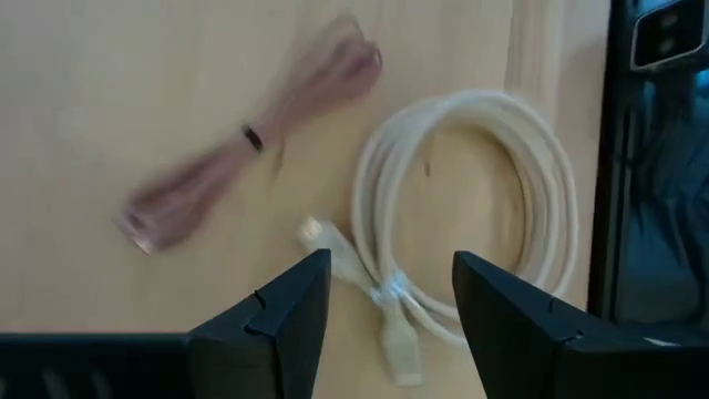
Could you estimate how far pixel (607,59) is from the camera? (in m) 0.281 m
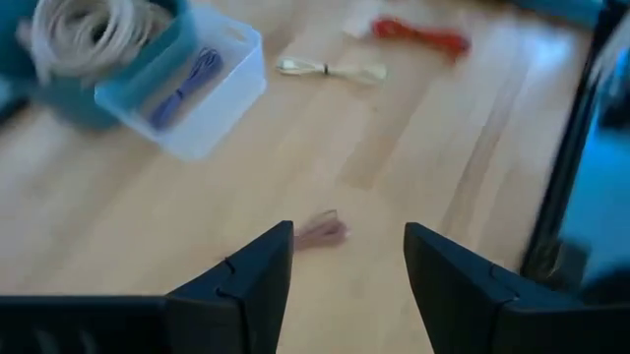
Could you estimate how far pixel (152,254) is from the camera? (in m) 0.383 m
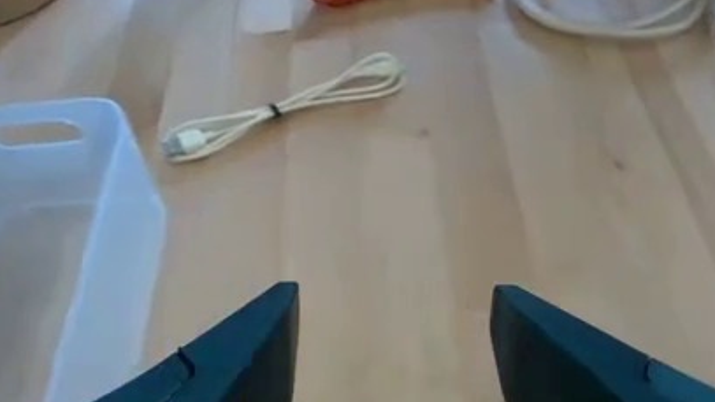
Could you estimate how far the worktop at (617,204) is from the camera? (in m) 0.334 m
